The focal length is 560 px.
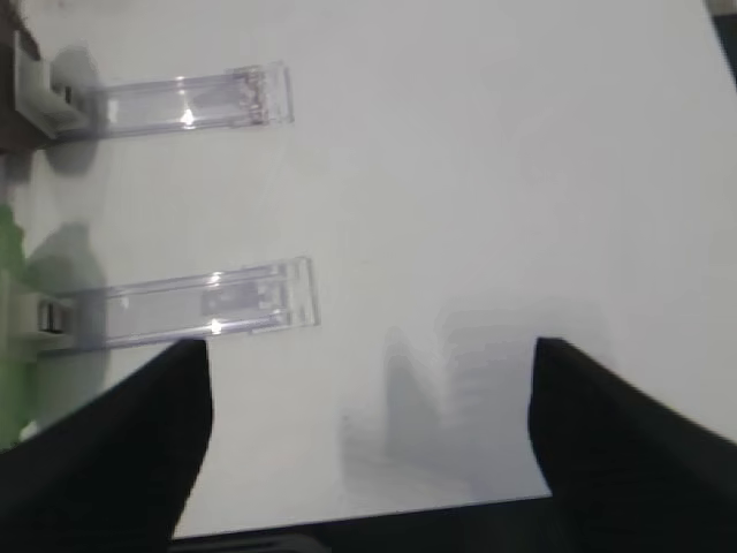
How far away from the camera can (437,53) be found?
35.5 cm

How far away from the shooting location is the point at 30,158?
33.2cm

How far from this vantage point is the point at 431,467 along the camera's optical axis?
285 millimetres

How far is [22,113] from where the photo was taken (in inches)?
11.64

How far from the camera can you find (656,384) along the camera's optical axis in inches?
11.71

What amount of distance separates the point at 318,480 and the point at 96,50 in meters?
0.29

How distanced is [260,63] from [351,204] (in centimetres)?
11.0

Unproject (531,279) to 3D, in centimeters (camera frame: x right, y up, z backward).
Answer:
(8.9, -1.1, -31.3)

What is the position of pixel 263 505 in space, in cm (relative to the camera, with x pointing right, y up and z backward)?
(-5.4, -12.2, -27.9)

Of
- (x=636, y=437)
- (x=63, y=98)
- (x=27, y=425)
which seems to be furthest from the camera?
(x=63, y=98)

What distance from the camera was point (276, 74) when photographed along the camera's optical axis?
0.35 m

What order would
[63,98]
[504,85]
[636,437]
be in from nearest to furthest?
[636,437] → [63,98] → [504,85]

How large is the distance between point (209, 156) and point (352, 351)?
143 millimetres

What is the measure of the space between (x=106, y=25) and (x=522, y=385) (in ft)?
1.09

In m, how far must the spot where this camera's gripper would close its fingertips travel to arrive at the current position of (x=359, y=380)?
0.18

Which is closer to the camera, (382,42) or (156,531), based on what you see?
(156,531)

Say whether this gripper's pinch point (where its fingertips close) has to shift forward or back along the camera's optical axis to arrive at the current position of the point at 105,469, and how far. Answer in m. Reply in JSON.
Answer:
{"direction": "back", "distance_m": 0.046}

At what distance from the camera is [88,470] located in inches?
2.83

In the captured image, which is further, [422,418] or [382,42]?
[382,42]

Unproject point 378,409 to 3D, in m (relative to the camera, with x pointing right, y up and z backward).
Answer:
(0.003, -0.078, -0.292)

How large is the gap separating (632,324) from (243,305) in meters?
0.21

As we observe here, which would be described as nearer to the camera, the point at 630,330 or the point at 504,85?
the point at 630,330

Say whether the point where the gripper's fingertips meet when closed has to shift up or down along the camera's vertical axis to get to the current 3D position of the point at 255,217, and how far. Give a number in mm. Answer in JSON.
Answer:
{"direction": "up", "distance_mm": 49}

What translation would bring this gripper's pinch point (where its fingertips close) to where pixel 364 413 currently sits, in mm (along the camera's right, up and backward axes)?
(-3, -55, -169)

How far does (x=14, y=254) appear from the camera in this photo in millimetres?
286

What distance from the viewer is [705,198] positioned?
0.33 meters

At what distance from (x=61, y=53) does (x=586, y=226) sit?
0.34 m
